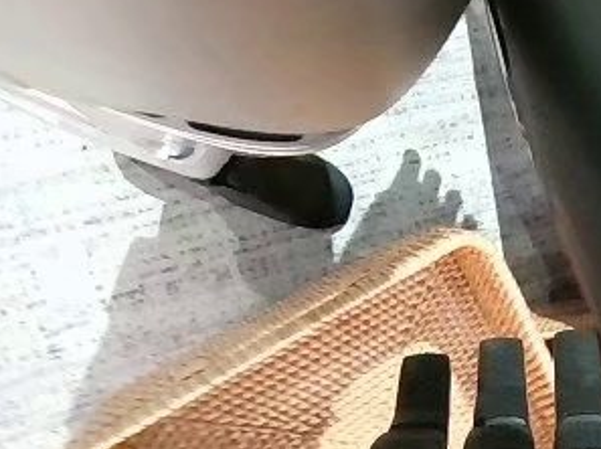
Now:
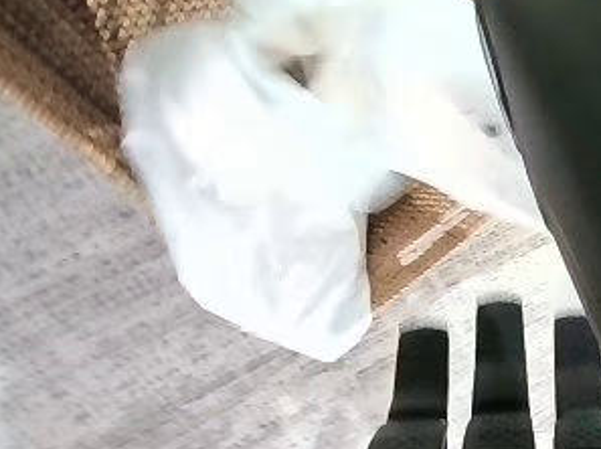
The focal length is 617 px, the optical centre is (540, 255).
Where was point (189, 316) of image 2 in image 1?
out of view
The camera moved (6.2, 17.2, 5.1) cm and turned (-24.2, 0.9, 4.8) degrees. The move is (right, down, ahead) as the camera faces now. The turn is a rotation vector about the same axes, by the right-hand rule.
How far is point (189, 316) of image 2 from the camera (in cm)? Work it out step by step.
Match in image 1: out of view, so can't triangulate
Estimated depth ≈ 95.5 cm
